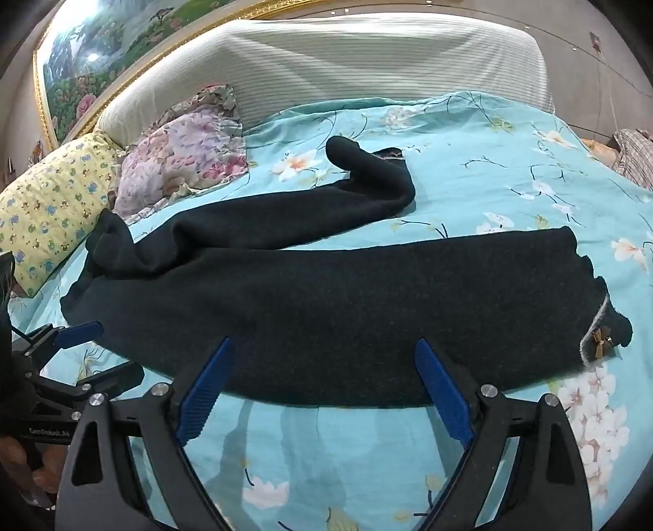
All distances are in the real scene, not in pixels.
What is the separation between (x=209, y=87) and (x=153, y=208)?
0.315 meters

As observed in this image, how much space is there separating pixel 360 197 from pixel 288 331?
0.521 ft

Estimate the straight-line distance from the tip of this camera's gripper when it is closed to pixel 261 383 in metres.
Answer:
0.048

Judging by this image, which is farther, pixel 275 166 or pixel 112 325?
pixel 275 166

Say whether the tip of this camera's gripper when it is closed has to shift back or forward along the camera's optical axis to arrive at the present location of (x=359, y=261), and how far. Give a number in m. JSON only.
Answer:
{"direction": "forward", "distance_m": 0.049}

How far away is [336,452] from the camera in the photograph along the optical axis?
0.091m

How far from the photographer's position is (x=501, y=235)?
0.142 meters

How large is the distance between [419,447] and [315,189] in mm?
242

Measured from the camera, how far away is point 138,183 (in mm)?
465

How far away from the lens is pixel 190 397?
6.6 centimetres

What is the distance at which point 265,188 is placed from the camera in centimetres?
39.5

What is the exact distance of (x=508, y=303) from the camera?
0.112 m

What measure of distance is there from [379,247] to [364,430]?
0.127m

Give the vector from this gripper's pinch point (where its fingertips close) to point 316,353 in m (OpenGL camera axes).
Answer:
(-0.005, -0.010, -0.004)

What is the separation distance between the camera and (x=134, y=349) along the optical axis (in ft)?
0.576

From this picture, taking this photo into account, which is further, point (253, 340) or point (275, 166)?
point (275, 166)

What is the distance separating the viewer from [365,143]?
42.8cm

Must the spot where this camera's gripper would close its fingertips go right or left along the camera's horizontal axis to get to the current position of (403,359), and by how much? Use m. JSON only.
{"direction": "right", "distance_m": 0.038}

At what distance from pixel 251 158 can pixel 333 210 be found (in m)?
0.365

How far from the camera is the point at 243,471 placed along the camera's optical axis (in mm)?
92

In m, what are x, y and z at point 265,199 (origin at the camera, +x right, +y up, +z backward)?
(-0.065, 0.076, -0.262)

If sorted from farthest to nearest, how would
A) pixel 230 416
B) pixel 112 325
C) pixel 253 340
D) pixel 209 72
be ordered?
pixel 209 72, pixel 112 325, pixel 253 340, pixel 230 416

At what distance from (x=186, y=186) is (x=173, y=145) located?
12.6 centimetres

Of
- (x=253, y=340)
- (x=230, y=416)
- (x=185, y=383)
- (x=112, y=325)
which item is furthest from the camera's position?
(x=112, y=325)

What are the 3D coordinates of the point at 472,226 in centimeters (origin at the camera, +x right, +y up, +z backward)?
(12.5, 3.7, -18.4)

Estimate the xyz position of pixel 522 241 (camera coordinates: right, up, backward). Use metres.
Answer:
(0.135, 0.019, -0.132)

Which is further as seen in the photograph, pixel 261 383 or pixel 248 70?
pixel 248 70
